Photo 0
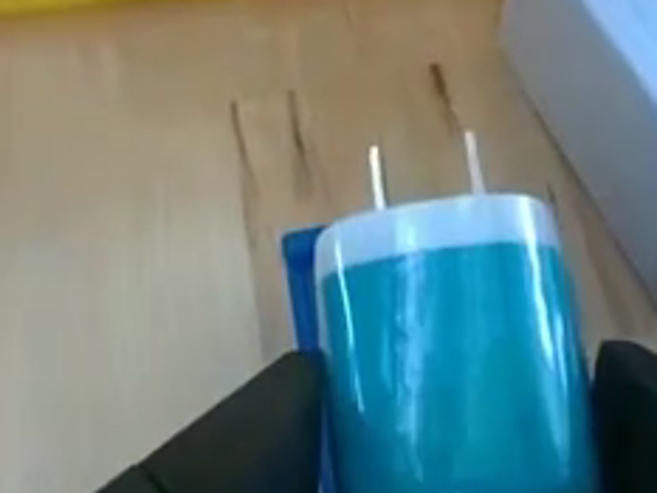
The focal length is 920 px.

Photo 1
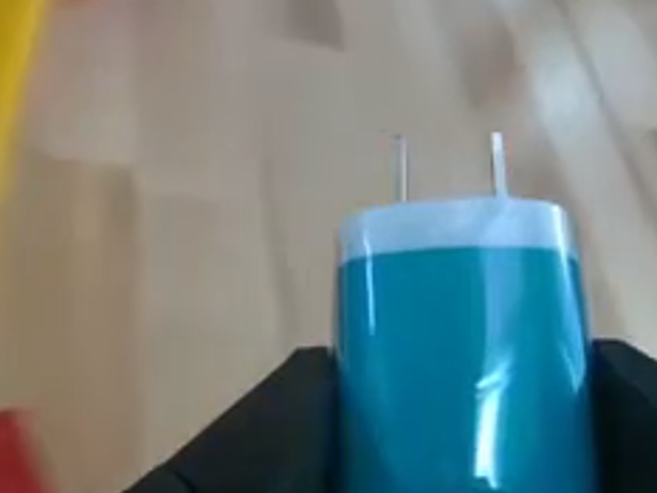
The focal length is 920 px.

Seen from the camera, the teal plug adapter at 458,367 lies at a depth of 10 centimeters.
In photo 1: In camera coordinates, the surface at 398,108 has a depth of 37 centimeters.
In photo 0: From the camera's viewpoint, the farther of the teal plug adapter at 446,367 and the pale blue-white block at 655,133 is the pale blue-white block.
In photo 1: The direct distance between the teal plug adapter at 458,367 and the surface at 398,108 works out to 28 centimeters.
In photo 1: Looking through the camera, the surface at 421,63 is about 39 centimeters away.
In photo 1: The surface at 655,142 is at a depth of 42 centimeters.
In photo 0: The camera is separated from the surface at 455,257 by 10 centimeters.
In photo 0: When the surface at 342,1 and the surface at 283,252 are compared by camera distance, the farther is the surface at 342,1.
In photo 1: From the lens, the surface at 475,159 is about 36 centimeters away.
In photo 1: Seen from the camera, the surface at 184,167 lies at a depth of 31 centimeters.
